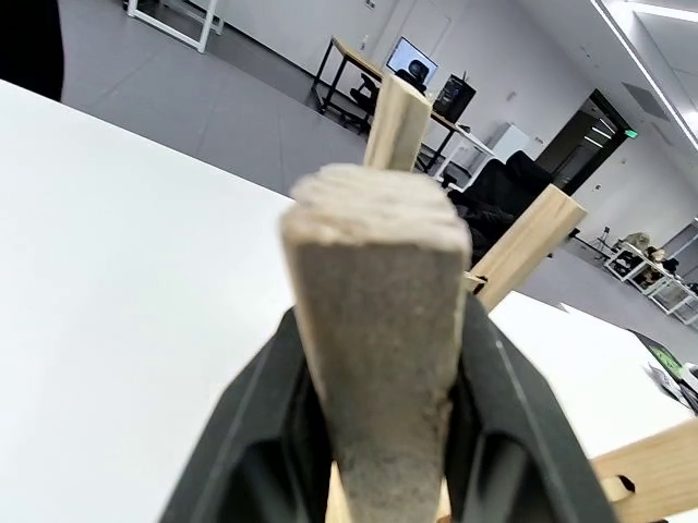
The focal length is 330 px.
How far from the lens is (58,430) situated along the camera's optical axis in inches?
7.52

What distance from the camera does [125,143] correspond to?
41.5 cm

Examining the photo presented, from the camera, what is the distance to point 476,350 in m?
0.06

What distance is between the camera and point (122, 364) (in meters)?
0.23

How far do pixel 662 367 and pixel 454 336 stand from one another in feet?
4.18

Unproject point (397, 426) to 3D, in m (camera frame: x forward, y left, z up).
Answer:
(0.062, -0.006, -0.028)

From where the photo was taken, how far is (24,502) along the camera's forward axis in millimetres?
165

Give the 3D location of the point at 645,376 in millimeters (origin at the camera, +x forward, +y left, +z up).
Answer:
(818, -698, -245)

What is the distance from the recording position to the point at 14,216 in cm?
27.2

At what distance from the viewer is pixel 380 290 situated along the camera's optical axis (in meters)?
0.05

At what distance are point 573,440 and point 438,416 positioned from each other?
0.069 feet

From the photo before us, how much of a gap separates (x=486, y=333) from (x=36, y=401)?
265 mm

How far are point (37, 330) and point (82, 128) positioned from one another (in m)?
0.29

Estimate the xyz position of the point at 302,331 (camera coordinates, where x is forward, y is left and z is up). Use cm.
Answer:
(5.6, 1.0, -0.9)

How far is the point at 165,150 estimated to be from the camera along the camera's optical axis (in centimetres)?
44.7

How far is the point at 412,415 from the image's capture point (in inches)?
2.39

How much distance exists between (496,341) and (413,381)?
0.02 metres
